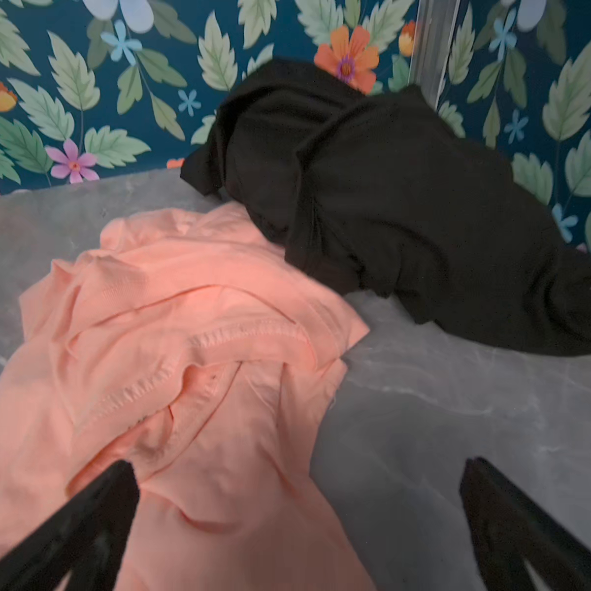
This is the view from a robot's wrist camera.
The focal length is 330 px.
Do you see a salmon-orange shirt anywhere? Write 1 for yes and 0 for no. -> 1
